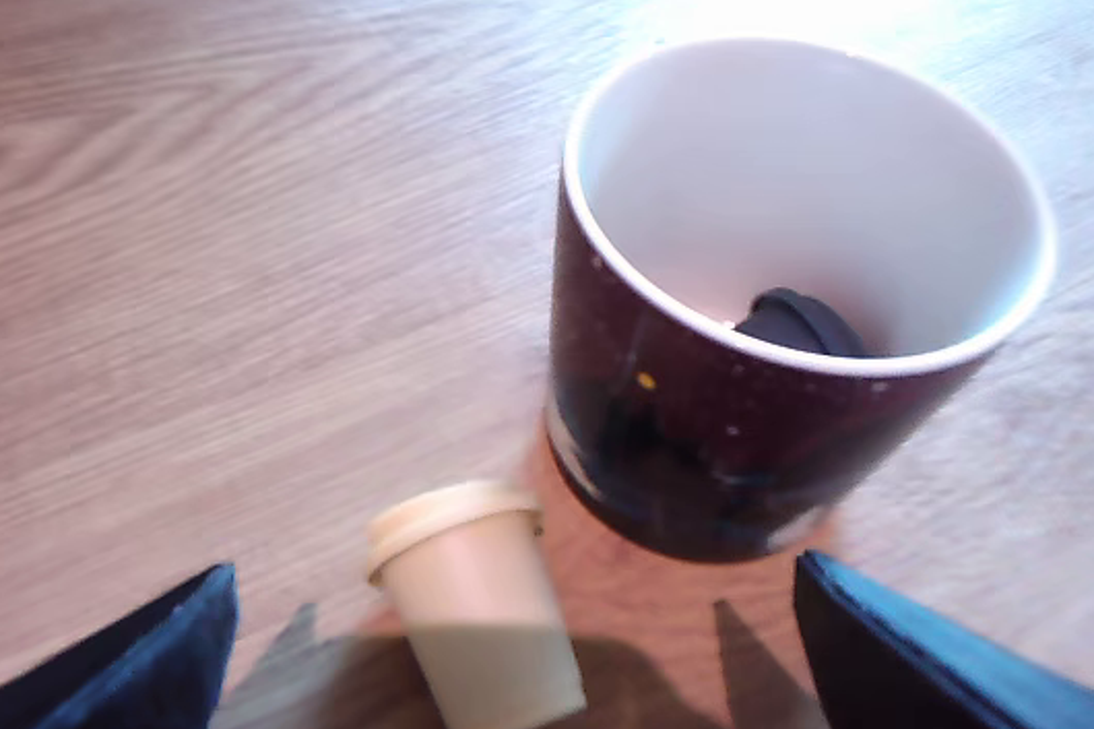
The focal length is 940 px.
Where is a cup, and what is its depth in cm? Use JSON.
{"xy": [739, 166], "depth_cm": 19.7}
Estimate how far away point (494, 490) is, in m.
0.171
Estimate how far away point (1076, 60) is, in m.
0.318
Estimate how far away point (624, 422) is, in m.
0.171
